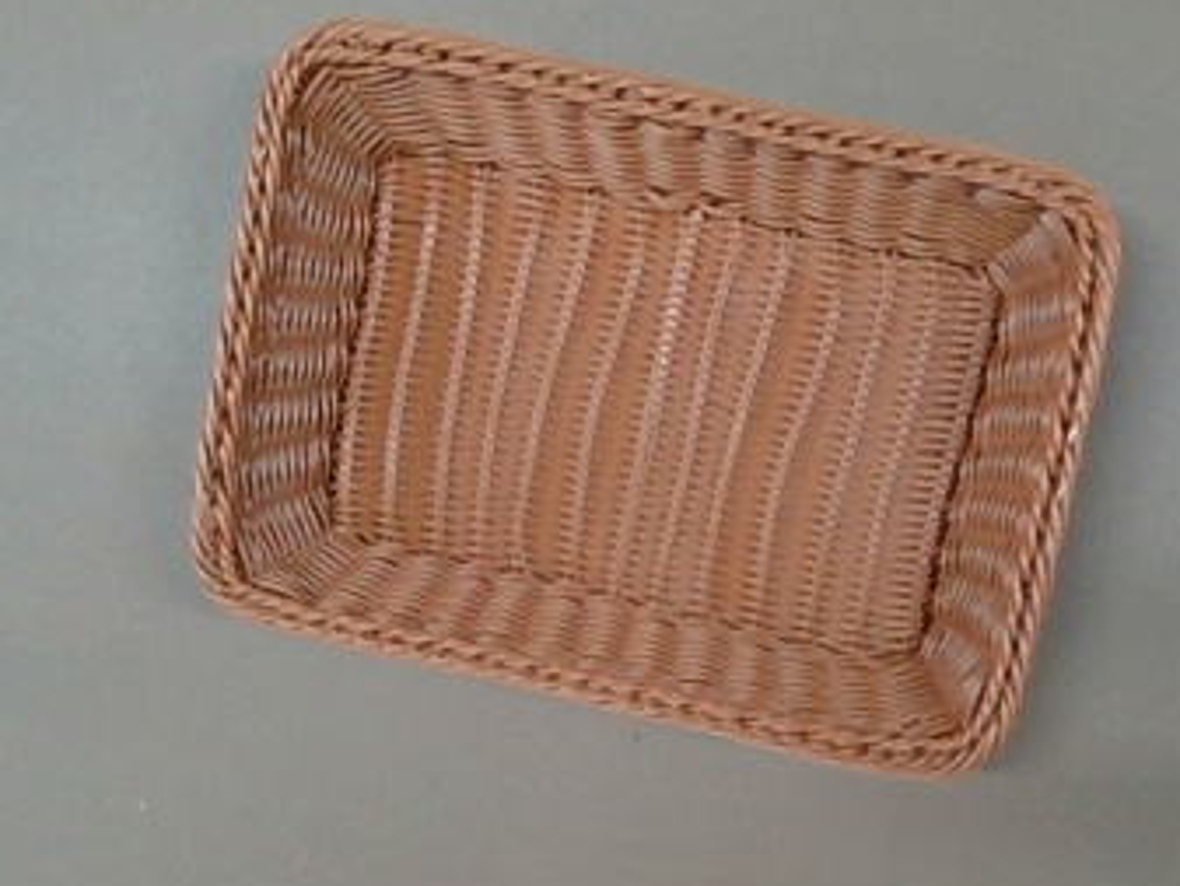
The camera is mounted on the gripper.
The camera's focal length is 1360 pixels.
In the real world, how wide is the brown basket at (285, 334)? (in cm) 24.3 centimeters
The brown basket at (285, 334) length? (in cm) 34.4 centimeters
